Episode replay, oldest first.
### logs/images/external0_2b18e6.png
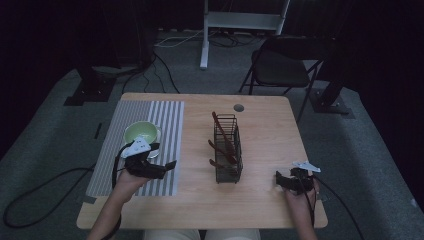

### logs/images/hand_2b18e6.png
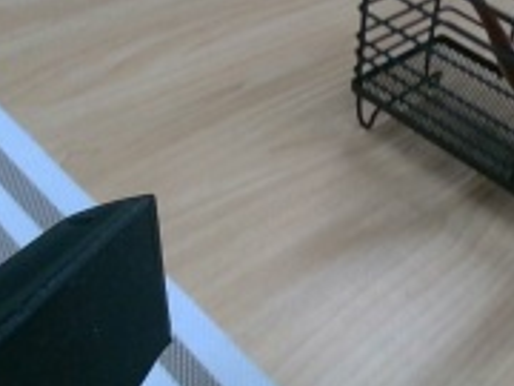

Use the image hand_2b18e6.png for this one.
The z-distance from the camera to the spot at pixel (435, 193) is 12.3 inches.
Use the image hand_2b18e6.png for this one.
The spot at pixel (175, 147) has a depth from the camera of 13.5 inches.
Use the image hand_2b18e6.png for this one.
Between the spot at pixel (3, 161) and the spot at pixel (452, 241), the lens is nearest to the spot at pixel (452, 241).
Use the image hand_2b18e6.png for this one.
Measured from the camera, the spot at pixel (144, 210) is 3.6 inches away.
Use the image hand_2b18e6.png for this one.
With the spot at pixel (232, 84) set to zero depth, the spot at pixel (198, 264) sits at -3.8 inches.
